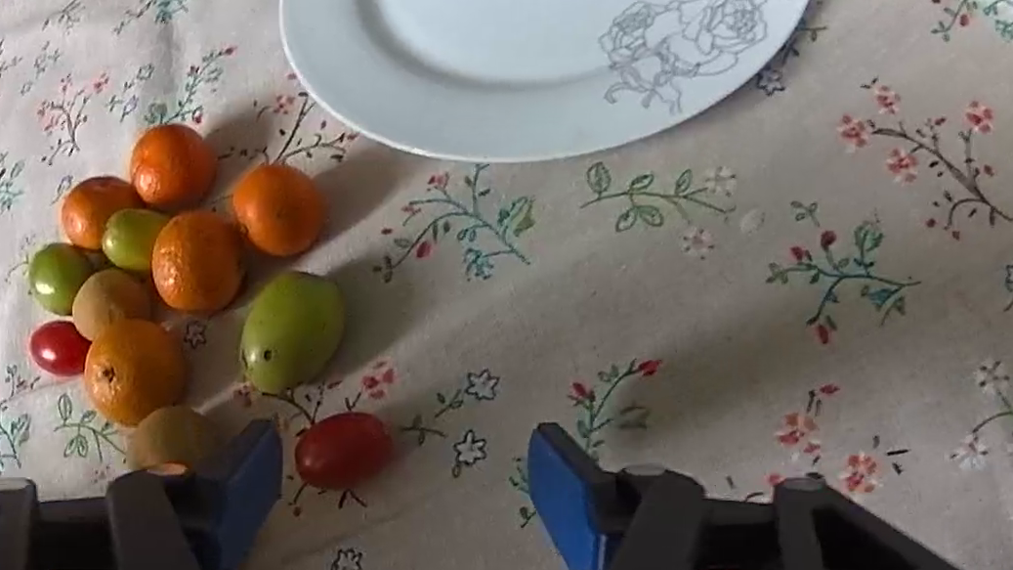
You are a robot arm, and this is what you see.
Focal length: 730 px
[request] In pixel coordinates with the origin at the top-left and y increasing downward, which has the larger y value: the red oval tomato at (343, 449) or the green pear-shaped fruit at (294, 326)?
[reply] the red oval tomato
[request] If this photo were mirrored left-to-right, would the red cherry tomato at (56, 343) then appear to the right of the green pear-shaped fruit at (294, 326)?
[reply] yes
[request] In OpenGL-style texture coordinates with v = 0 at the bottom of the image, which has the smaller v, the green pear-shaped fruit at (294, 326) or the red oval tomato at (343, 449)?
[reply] the red oval tomato
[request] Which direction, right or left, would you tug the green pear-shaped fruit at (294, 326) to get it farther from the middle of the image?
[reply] left
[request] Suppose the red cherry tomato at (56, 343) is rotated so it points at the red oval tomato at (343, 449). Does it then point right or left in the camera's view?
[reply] right
